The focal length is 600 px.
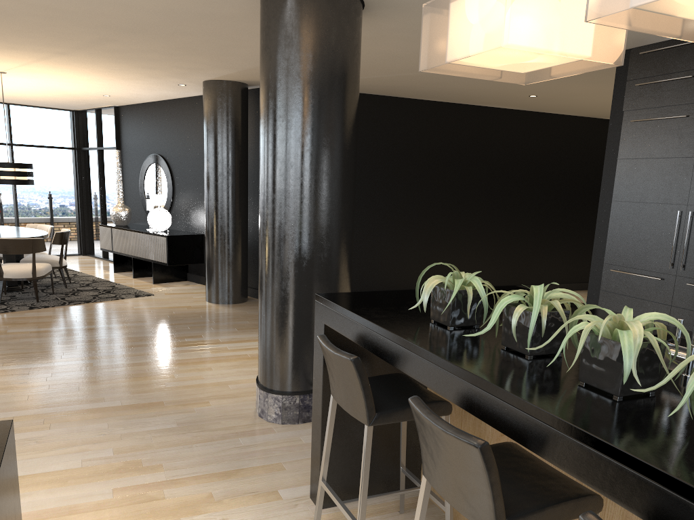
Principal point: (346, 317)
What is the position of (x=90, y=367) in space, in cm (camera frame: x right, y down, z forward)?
(-214, 42, 500)

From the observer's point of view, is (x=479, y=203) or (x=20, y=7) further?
(x=479, y=203)

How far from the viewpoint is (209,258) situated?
7.68 meters

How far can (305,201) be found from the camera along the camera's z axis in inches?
146

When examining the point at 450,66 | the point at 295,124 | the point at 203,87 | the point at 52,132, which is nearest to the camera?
the point at 450,66

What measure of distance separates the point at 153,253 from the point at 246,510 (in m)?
6.64

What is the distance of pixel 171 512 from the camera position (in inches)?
114

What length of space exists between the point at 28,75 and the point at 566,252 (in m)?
8.04

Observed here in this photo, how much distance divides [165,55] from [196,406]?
11.9 feet

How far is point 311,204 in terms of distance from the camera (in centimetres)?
372

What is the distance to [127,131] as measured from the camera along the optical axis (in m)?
10.2

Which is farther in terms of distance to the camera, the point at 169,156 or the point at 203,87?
the point at 169,156

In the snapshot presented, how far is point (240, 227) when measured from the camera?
7620 millimetres

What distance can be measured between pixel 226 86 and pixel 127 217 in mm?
3624

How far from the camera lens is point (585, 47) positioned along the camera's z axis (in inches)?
82.7

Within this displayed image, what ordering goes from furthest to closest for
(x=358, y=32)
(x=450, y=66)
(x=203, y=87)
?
(x=203, y=87), (x=358, y=32), (x=450, y=66)

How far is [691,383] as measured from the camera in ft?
4.21

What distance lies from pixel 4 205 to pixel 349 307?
10440mm

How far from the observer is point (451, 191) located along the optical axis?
856 centimetres

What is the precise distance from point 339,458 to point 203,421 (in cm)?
139

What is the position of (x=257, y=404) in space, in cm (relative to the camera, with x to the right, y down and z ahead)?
(-61, 60, 413)

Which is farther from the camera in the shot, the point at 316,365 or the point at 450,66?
the point at 316,365

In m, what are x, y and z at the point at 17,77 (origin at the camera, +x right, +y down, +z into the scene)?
(-4.17, -3.03, 7.57)
